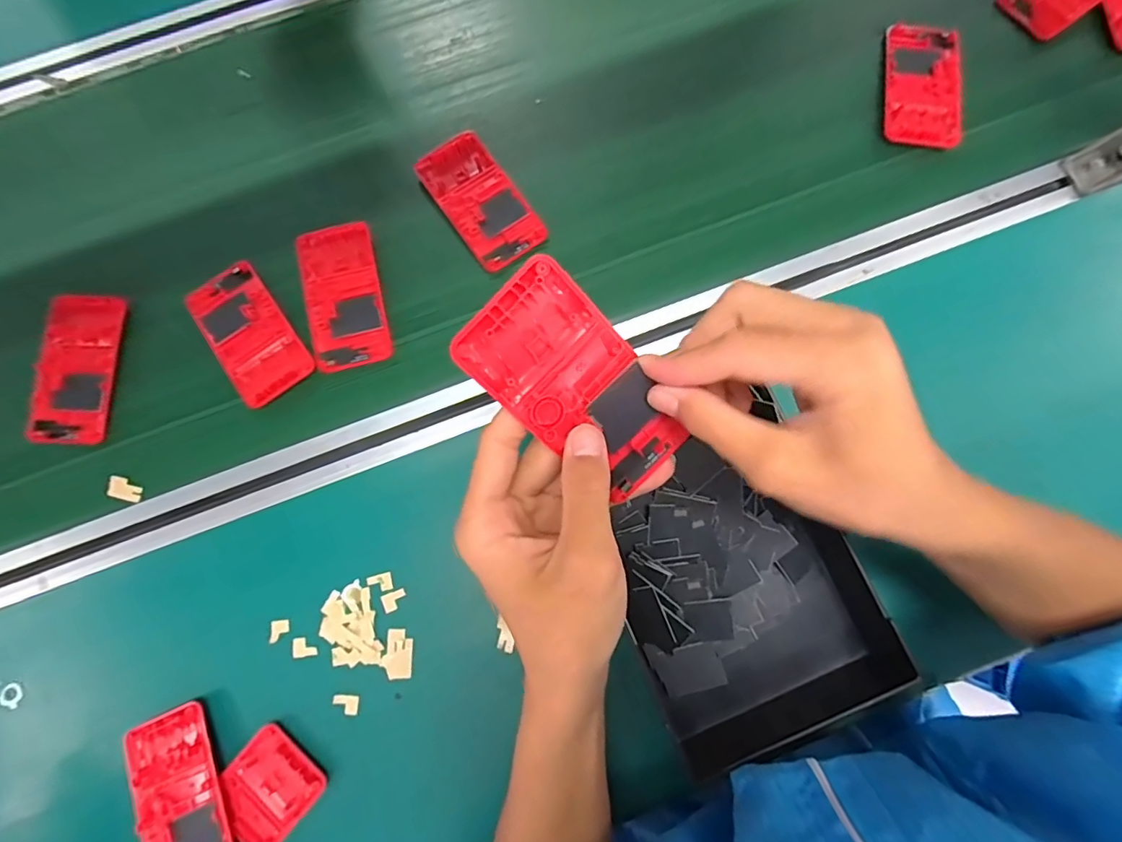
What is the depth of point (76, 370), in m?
0.413
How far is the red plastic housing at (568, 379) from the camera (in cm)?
24.4
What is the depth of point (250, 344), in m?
0.415
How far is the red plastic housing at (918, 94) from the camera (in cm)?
45.1
